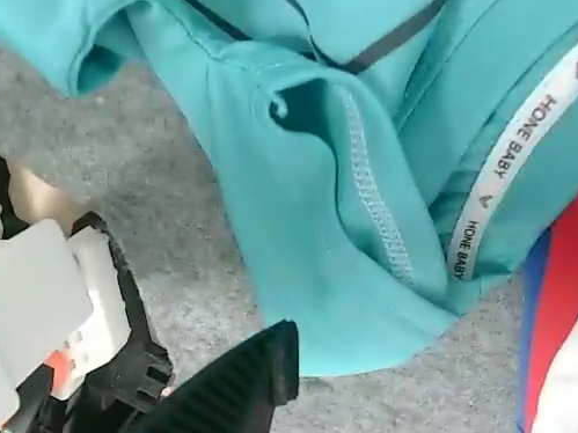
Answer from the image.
distance from camera to point (403, 130)?
Options: 48.6 centimeters | 16.6 centimeters | 9.7 centimeters | 28.4 centimeters
Answer: 16.6 centimeters
Along the viewing direction, how far away is point (146, 92)?
Options: 36.0 centimeters | 19.2 centimeters
Answer: 19.2 centimeters
Compute the depth of point (262, 356) in camera coordinates.
Options: 20.4 centimeters | 11.3 centimeters
Answer: 11.3 centimeters
